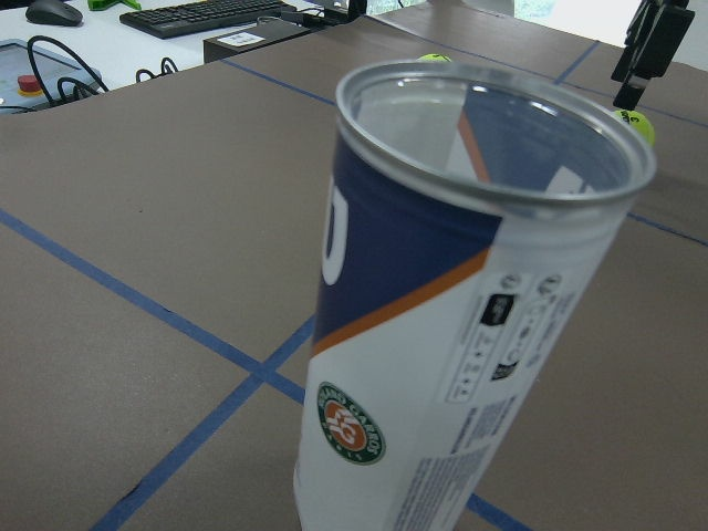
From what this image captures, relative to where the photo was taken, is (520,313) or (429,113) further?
(429,113)

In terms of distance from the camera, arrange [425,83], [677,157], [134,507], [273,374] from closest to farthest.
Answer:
[425,83] → [134,507] → [273,374] → [677,157]

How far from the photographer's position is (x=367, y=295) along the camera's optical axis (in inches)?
5.24

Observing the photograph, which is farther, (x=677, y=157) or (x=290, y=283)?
(x=677, y=157)

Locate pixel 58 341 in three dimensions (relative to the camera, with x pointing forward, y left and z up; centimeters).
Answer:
(31.4, 18.1, -4.5)

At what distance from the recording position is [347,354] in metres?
0.149

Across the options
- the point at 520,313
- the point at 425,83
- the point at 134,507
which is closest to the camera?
the point at 520,313

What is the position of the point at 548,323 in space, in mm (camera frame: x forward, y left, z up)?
(127, -48, -14)

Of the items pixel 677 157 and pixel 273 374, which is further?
pixel 677 157

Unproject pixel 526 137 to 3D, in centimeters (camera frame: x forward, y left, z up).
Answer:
(15.6, -5.2, 3.9)

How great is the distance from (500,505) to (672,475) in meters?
0.114

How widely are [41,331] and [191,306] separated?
9.1 centimetres

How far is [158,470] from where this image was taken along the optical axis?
0.261 m

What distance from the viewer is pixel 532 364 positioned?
13.9 centimetres

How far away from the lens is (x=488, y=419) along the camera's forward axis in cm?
14.9

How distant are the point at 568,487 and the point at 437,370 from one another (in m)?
0.205

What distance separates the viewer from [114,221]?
1.356 ft

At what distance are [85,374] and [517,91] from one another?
277mm

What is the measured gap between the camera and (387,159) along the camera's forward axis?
10.7 cm

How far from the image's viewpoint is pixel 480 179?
167mm

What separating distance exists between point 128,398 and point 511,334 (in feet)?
0.793

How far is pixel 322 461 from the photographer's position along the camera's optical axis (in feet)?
0.599

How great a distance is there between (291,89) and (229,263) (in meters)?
0.374
